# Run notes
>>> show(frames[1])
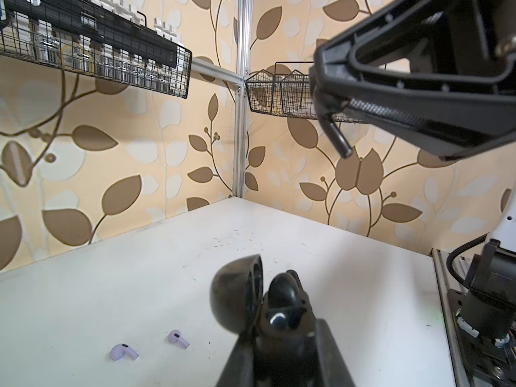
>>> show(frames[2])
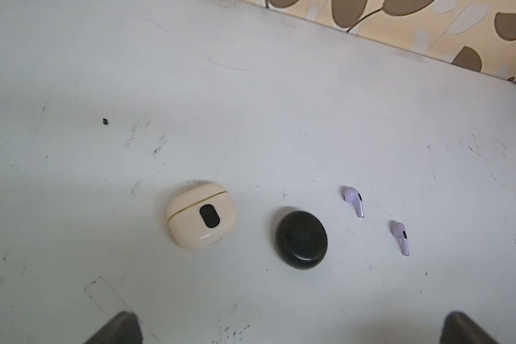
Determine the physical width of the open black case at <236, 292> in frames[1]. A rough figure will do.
0.02 meters.
